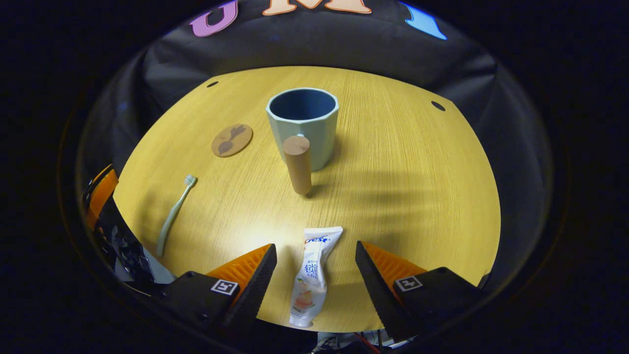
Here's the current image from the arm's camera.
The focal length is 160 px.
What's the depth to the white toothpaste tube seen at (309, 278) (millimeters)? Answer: Somewhere near 124 millimeters.
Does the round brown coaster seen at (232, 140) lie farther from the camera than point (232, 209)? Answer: Yes
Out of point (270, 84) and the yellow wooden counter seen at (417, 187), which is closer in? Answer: Going with the yellow wooden counter seen at (417, 187).
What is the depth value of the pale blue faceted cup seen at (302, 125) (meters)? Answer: Roughly 0.130 meters from the viewpoint.
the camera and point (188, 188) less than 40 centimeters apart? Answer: Yes
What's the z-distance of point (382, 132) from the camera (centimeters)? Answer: It's 24.4 centimeters away.
